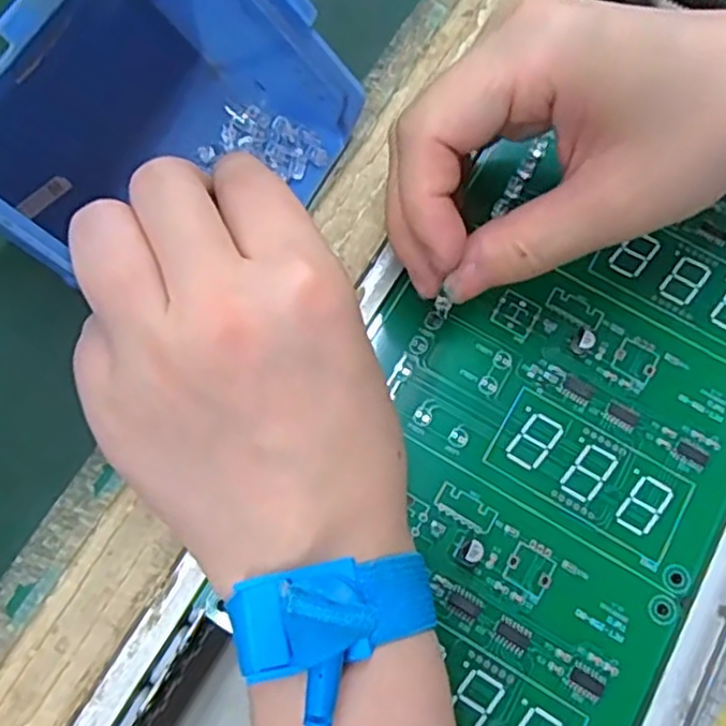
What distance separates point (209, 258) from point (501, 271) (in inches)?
3.49

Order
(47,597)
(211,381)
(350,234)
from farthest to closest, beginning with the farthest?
(350,234), (47,597), (211,381)

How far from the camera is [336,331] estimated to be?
17.9cm

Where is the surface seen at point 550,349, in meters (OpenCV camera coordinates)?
(0.063, -0.005, 0.246)

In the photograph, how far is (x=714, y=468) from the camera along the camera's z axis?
23.6 cm

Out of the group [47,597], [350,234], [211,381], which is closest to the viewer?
[211,381]

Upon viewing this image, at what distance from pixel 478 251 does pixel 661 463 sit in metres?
0.091

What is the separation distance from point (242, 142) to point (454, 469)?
0.431 ft

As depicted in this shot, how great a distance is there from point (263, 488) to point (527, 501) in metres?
0.092

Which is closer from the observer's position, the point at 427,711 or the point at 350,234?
the point at 427,711

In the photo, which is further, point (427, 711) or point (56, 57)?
point (56, 57)

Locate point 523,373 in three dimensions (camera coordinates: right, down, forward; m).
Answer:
(0.053, 0.003, 0.243)

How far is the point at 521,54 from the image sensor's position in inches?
7.01

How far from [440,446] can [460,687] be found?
0.230 ft

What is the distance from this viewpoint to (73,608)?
0.209 m

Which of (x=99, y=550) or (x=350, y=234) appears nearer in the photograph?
(x=99, y=550)

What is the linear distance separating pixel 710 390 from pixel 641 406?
0.080 ft

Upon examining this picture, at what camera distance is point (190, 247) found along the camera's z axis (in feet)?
0.574

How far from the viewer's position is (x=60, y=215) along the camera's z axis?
0.220 meters

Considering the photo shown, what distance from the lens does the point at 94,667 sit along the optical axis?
8.07 inches

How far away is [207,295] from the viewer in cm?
17.2

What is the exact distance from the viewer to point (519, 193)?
0.846ft

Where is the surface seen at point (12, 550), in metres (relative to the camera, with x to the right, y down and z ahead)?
(-0.100, 0.053, 0.212)
